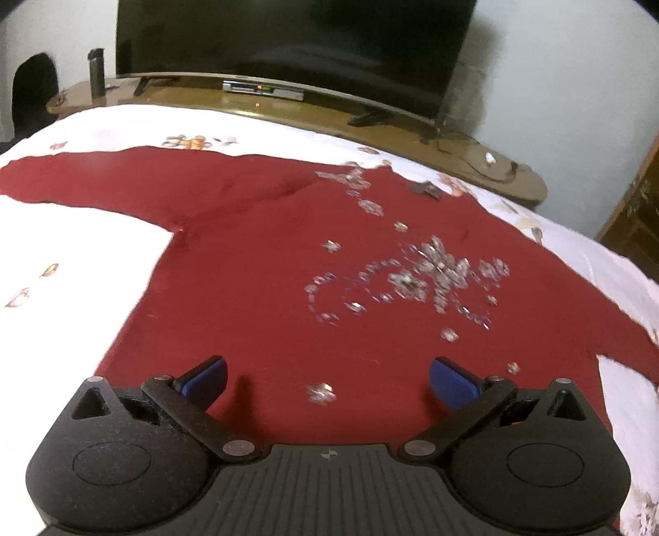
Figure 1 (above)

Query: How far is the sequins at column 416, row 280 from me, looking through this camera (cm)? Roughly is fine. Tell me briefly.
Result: I'd say 27cm.
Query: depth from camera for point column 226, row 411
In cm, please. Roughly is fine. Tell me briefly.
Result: Approximately 16cm.
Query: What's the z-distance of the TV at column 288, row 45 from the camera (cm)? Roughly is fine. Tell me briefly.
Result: The depth is 70cm.
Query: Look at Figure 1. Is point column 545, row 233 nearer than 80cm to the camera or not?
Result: Yes
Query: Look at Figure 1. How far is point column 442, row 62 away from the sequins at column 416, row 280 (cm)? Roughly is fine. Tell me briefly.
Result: I get 76cm.
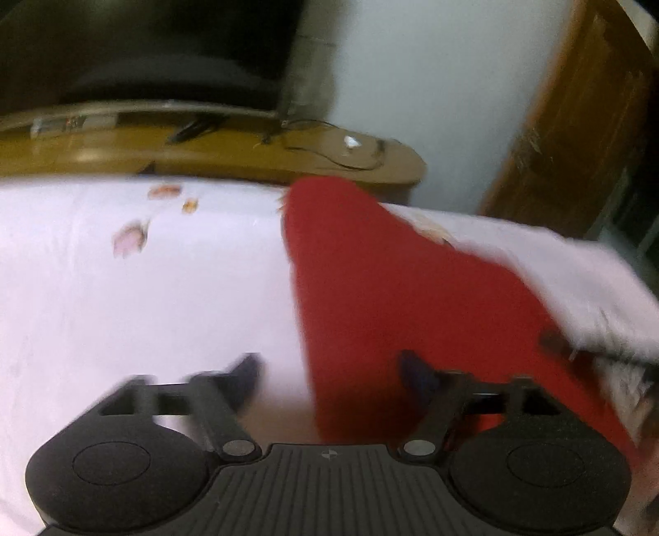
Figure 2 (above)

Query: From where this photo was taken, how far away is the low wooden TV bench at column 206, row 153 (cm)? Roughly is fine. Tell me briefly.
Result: The low wooden TV bench at column 206, row 153 sits about 54cm away.
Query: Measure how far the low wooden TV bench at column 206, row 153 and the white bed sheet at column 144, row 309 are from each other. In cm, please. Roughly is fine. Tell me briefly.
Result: They're about 48cm apart.
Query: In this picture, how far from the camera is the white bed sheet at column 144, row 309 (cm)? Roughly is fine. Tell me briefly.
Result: Roughly 17cm.
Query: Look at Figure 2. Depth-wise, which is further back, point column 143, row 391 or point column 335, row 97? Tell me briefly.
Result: Point column 335, row 97 is deeper.
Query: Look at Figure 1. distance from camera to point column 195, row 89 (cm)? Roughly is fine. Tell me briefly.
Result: 85cm or so.
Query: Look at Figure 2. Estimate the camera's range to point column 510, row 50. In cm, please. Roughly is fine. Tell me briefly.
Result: The camera is 77cm from point column 510, row 50.
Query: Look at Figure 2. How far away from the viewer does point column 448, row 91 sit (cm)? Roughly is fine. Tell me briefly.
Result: It's 89cm away.
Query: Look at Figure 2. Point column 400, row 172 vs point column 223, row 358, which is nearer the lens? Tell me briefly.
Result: Point column 223, row 358 sits closer.
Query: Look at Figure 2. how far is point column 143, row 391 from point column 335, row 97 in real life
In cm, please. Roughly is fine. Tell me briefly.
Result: ~101cm
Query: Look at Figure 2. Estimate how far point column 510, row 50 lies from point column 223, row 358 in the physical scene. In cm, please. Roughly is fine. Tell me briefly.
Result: Best guess: 134cm.
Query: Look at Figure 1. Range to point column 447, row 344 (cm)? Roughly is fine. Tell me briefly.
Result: 23cm.
